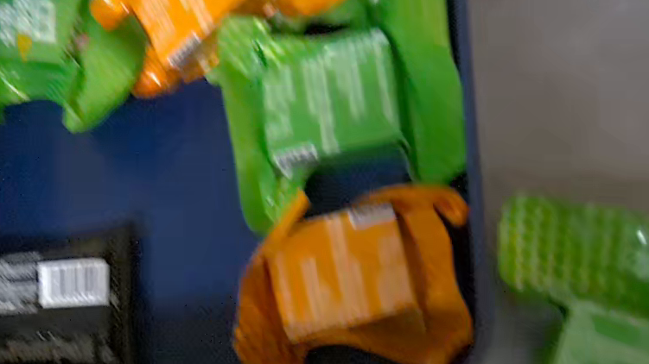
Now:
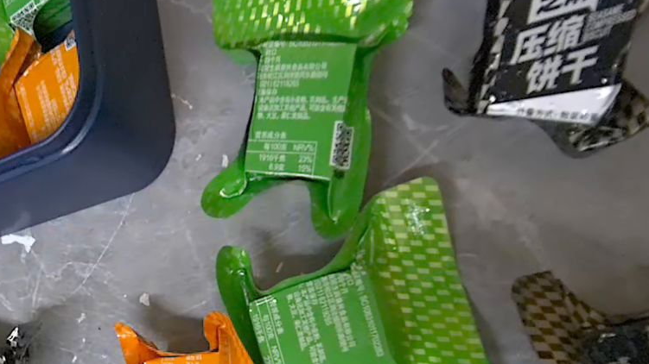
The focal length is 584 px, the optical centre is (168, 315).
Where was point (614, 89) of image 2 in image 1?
out of view
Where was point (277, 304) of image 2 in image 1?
out of view
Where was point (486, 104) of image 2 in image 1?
out of view
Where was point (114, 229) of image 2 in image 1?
out of view
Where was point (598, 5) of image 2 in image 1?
out of view
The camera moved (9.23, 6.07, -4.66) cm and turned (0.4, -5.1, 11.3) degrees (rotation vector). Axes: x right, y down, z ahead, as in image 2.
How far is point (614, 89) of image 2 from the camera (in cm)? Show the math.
Same point in image 1: out of view, so can't triangulate
Depth by eye ≈ 15.4 cm
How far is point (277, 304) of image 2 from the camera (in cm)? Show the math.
Same point in image 1: out of view, so can't triangulate
Depth by eye ≈ 19.7 cm
